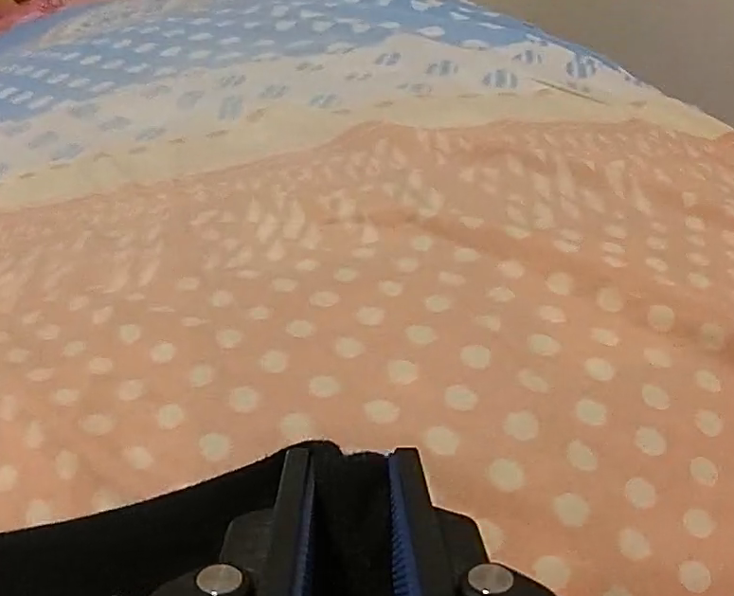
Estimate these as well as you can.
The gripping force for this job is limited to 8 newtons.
Q1. What's the camera depth reading for the bedspread at (434, 277)? In inches, please.
A1. 9.5 inches

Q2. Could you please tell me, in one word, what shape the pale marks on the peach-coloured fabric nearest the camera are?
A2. Round

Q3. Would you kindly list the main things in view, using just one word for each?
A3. Bedspread, gripper, cloth, wall

Q4. Pixel (224, 176) and pixel (691, 294): which is further from the camera?
A4. pixel (224, 176)

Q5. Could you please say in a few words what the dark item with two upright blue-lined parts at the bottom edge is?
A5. The robot's gripper jaws

Q6. pixel (425, 559) or pixel (603, 327) nearer to camera
A6. pixel (425, 559)

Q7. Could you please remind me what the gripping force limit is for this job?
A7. The gripping force limit is 8 newtons.

